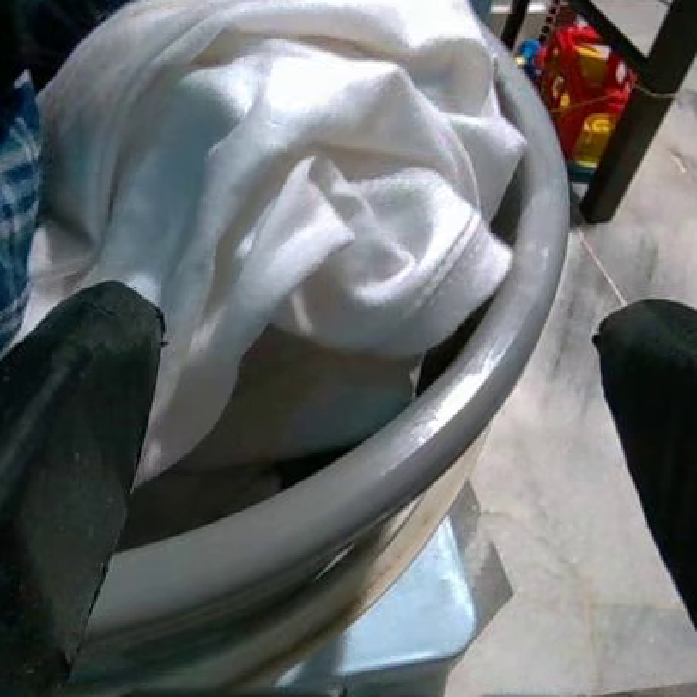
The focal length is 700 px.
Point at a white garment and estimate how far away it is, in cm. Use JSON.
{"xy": [292, 145], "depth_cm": 13.4}
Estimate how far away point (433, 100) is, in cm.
18.2
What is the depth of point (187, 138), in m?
0.139
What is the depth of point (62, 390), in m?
0.071
